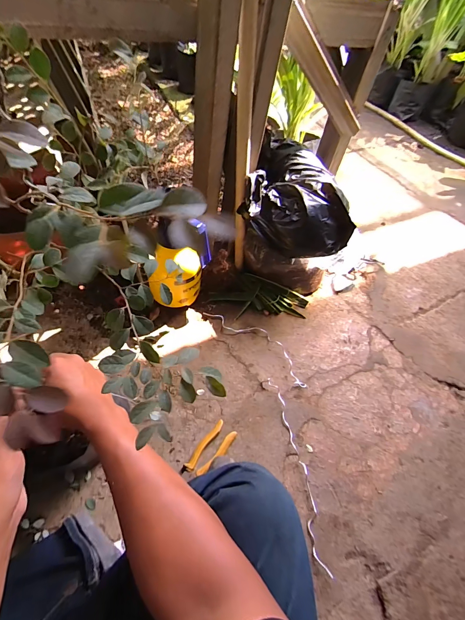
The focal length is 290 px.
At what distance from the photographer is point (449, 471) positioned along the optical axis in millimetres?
586

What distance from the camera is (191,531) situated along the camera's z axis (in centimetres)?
28.9

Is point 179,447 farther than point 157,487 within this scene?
Yes

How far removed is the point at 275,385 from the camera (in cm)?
65.8

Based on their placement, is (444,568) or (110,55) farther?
(110,55)

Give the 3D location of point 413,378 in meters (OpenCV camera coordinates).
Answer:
(0.437, 0.164, 0.711)

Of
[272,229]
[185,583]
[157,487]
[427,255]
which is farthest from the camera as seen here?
[427,255]

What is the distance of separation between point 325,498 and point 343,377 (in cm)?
25.8

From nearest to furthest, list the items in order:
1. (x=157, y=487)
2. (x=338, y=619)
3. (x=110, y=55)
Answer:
(x=157, y=487)
(x=338, y=619)
(x=110, y=55)

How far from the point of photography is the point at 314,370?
706 mm

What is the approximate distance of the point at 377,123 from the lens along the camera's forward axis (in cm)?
154.9

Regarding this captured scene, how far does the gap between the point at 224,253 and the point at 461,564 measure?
0.813 m

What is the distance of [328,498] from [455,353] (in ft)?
1.670

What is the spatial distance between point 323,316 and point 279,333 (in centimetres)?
13.3

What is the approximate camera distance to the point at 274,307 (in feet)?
2.627

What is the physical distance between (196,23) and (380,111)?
1.589m

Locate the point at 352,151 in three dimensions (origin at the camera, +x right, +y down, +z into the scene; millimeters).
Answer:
(560, -743, 1378)

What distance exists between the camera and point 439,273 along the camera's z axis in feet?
3.014

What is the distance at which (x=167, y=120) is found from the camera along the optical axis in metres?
1.418

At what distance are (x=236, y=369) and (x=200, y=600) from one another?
1.488 feet

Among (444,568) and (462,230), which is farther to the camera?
(462,230)

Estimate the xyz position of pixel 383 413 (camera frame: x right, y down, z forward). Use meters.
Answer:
(0.331, 0.227, 0.649)

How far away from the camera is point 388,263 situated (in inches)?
35.82
